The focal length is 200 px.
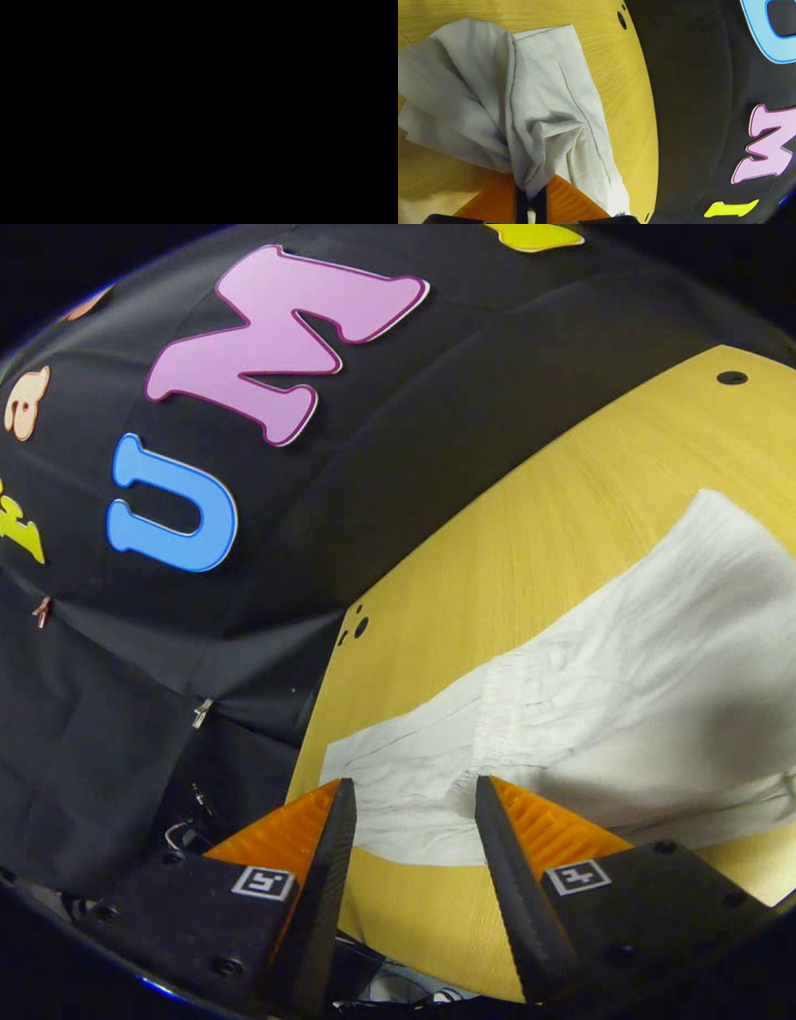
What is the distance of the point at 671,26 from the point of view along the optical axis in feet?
1.437

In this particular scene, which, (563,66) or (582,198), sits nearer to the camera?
(582,198)

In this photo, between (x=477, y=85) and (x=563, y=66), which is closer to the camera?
(x=477, y=85)

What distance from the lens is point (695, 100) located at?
1.667ft

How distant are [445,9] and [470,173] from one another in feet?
0.447

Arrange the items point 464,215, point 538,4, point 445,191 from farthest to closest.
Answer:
point 538,4 > point 445,191 > point 464,215

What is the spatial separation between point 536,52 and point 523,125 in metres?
0.082

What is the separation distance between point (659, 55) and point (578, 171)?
0.437 metres

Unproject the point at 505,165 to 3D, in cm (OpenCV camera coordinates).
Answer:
(-5.7, 4.2, 11.6)

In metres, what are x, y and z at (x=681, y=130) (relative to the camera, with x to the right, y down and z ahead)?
(0.273, 0.073, 0.577)

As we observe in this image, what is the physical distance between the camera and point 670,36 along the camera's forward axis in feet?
1.497

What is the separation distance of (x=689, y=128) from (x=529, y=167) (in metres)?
0.559

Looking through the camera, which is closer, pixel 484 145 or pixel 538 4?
pixel 484 145

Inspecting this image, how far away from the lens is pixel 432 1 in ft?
0.250

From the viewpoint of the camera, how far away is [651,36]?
0.484 meters

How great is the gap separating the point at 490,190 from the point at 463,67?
0.088m

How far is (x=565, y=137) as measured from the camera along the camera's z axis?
163 mm

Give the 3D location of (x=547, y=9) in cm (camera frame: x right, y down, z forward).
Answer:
(-4.9, -13.1, 18.6)

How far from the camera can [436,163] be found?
8.7 centimetres

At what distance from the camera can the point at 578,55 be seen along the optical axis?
215 mm

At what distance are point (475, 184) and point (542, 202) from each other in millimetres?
56

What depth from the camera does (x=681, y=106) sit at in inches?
21.25

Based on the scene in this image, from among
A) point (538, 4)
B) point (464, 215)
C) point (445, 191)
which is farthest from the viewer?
point (538, 4)
